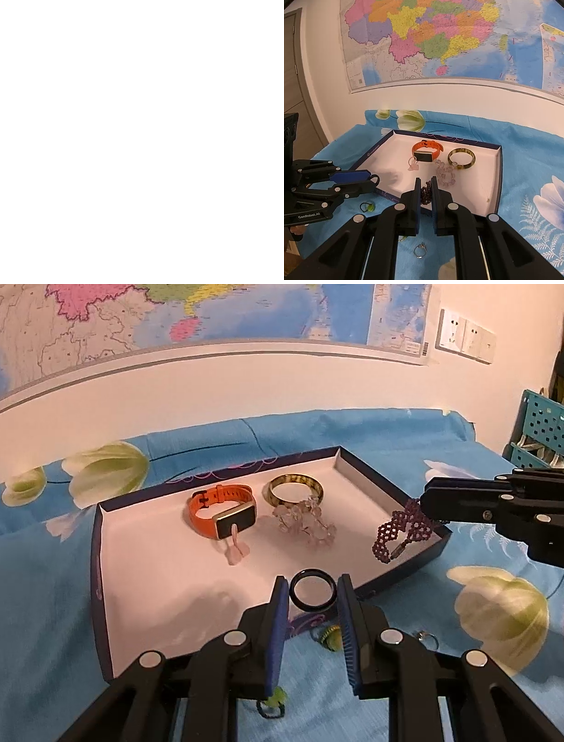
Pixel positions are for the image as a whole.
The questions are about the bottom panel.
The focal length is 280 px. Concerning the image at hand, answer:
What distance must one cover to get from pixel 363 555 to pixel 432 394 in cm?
45.2

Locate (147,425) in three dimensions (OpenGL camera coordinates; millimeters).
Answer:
(-178, 114, -330)

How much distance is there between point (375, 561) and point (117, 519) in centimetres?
25.7

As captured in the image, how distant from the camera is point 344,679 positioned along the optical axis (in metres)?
0.159

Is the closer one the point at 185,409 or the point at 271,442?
the point at 185,409

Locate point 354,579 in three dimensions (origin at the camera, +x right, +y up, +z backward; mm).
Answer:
(60, -56, -226)

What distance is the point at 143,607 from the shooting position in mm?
191

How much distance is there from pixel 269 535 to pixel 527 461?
3.339 ft

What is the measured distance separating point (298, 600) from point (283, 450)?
306 millimetres

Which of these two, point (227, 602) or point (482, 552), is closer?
point (227, 602)

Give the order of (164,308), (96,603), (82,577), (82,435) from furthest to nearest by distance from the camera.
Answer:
(82,435)
(164,308)
(82,577)
(96,603)

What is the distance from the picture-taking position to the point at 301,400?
1.320 ft

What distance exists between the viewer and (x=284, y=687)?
15.6 cm

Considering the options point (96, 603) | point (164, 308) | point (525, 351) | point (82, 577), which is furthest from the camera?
point (525, 351)

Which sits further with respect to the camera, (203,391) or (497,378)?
(497,378)

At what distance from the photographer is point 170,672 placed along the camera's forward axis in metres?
0.069

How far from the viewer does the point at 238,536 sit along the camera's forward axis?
25.9 cm

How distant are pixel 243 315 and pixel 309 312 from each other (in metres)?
0.095

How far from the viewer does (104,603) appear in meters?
0.175

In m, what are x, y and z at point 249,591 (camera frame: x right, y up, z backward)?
(-0.026, -0.061, -0.214)

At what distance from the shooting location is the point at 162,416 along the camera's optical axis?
333 millimetres

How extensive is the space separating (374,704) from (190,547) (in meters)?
0.194

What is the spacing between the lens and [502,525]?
0.106 meters
